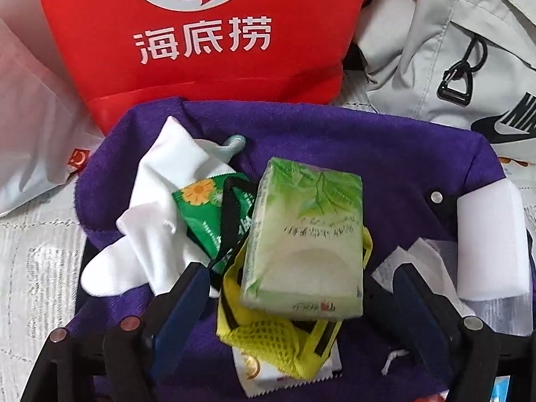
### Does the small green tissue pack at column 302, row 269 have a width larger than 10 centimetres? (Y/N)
N.

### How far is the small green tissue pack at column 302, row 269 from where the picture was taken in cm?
About 12 centimetres from the camera.

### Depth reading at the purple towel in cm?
The purple towel sits about 24 centimetres away.

